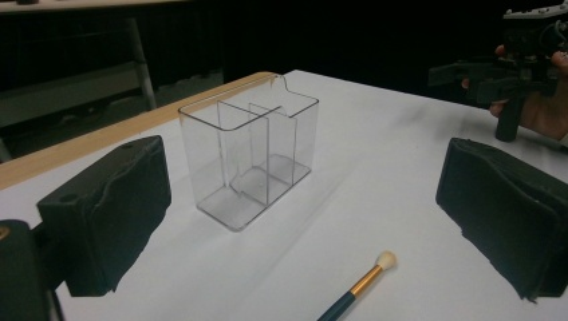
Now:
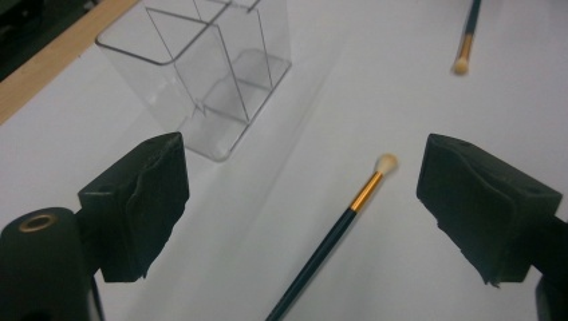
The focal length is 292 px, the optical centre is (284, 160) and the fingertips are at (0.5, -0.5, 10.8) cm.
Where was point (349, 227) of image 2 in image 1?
[348, 310]
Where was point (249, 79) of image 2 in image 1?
[275, 174]
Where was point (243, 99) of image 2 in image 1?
[268, 187]
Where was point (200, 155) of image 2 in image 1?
[218, 223]
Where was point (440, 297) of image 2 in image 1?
out of view
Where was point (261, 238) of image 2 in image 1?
[260, 306]
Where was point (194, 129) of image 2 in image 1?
[222, 197]
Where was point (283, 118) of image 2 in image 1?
[297, 210]
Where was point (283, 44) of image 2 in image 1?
[307, 156]
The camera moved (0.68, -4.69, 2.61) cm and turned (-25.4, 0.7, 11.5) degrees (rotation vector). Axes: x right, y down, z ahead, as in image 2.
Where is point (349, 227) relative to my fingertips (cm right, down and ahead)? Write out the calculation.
Same point in image 1: (348, 310)
Lens distortion: small
Without the rotation = (348, 310) rotated by (25.4, -0.7, -11.5) degrees = (351, 156)
Disparity in y = 156 - 227 = -71 px
Pixels from centre = 156 - 160 = -4 px
Depth = (focal length * move down - pixels from centre * move ahead) / disparity = (292 * (-4.69) - (-4) * 2.61) / (-71) = (-1369.48 - (-10.44)) / (-71) = -1359.04 / (-71) = 19.1 cm
Right of the camera = (x - centre x) * depth / focal length = (349 - 284) * 19.1 / 292 = 4.3 cm
Down from the camera = (y - centre y) * depth / focal length = (227 - 160) * 19.1 / 292 = 4.4 cm
From the fingertips = (right, down, depth) - fingertips = (4.3, 4.4, 19.1) - (0.5, -0.5, 10.8) = (3.8, 4.9, 8.3) cm
Between the fingers? no
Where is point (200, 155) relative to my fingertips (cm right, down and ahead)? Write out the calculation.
Same point in image 1: (218, 223)
Lens distortion: small
Without the rotation = (218, 223) rotated by (25.4, -0.7, -11.5) degrees = (215, 105)
Disparity in y = 105 - 155 = -50 px
Pixels from centre = 105 - 160 = -55 px
Depth = (focal length * move down - pixels from centre * move ahead) / disparity = (292 * (-4.69) - (-55) * 2.61) / (-50) = (-1369.48 - (-143.55)) / (-50) = -1225.93 / (-50) = 24.5 cm
Right of the camera = (x - centre x) * depth / focal length = (200 - 284) * 24.5 / 292 = -7.0 cm
Down from the camera = (y - centre y) * depth / focal length = (155 - 160) * 24.5 / 292 = -0.4 cm
From the fingertips = (right, down, depth) - fingertips = (-7.0, -0.4, 24.5) - (0.5, -0.5, 10.8) = (-7.5, 0.1, 13.7) cm
Between the fingers? no
